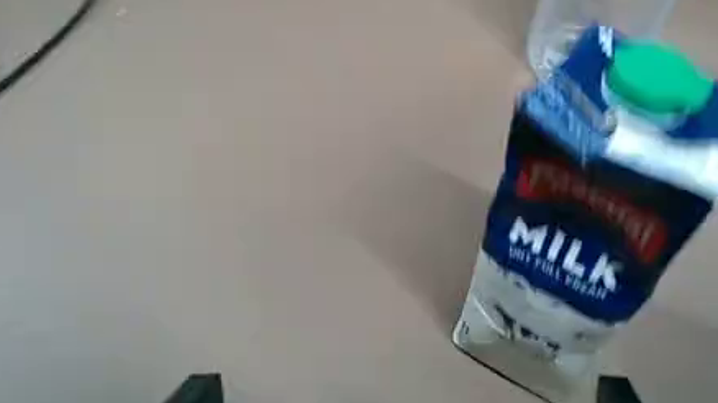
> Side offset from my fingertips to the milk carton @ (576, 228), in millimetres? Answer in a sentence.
To line the gripper up with the milk carton @ (576, 228), it needs to move 53 millimetres to the right.
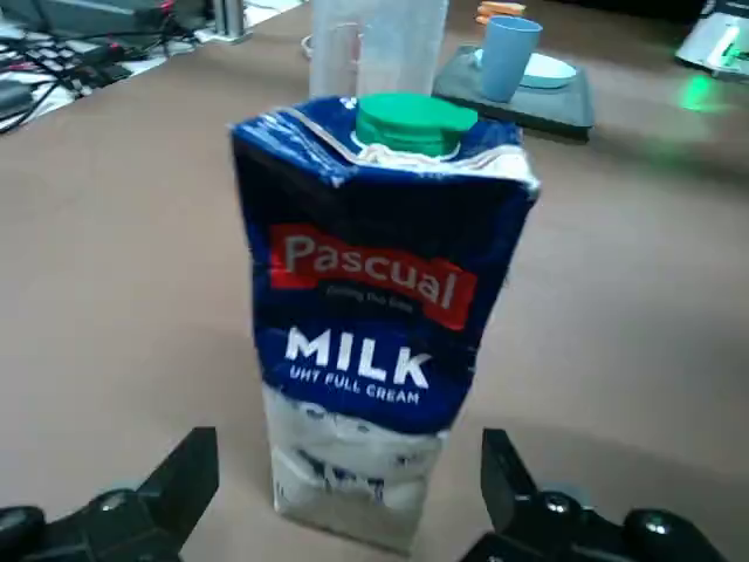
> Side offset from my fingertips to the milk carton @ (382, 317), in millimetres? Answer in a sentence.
To line the gripper up with the milk carton @ (382, 317), it needs to move 10 millimetres to the right.
